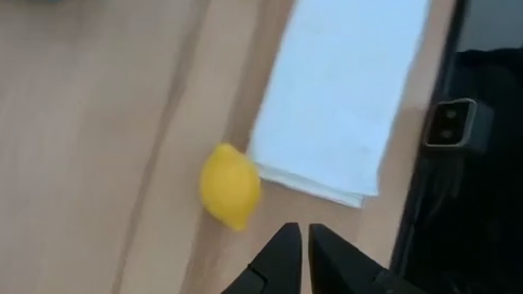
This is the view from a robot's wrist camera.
the yellow lemon at pixel x=230, y=181 distance from fingertips: 13 cm
